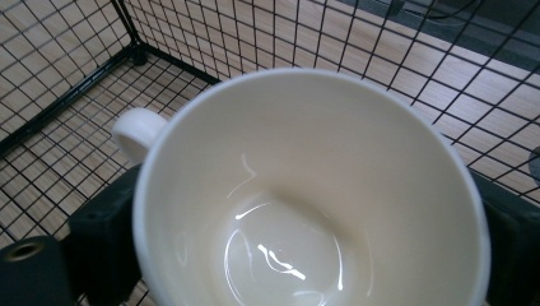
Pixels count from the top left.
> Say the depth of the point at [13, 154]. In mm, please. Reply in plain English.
It's roughly 190 mm from the lens.
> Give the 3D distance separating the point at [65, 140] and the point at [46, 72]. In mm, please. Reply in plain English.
81 mm
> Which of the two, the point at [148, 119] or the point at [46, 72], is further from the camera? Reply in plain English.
The more distant is the point at [46, 72].
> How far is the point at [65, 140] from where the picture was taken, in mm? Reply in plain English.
Estimated at 194 mm.
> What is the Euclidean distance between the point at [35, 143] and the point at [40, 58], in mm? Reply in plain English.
About 96 mm apart.
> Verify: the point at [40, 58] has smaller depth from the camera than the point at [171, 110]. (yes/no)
No.
